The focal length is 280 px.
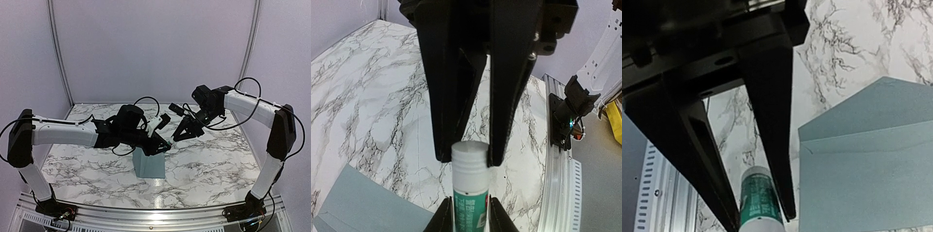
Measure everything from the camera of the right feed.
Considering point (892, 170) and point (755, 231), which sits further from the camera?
point (892, 170)

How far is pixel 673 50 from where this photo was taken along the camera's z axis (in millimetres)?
102

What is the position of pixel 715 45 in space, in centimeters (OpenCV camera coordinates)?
(-2.3, -2.7, 10.2)

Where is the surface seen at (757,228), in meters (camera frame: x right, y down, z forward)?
(-0.007, 0.041, 0.095)

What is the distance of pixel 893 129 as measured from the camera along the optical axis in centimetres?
29.1

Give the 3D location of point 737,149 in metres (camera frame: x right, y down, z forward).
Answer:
(-0.052, 0.044, 0.362)

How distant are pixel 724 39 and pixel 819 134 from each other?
234mm

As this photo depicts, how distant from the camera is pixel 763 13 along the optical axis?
108 mm

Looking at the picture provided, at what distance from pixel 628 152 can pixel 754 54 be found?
452mm

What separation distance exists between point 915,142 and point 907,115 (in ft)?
0.110

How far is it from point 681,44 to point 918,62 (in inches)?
11.95

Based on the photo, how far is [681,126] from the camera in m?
0.106

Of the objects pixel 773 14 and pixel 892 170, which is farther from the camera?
pixel 892 170

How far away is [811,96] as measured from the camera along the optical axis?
1.160 ft

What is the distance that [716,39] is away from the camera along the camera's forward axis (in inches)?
4.04

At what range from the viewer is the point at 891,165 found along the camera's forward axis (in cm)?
27.5

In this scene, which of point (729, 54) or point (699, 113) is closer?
point (729, 54)

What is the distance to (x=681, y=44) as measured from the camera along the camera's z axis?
0.101m

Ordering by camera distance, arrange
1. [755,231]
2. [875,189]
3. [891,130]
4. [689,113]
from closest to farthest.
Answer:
[755,231]
[689,113]
[875,189]
[891,130]

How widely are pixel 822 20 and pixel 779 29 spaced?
1.078ft

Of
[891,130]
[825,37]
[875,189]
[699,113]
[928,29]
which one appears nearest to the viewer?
[699,113]

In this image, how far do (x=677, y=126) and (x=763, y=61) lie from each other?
0.042 meters

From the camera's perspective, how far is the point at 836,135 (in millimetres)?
315
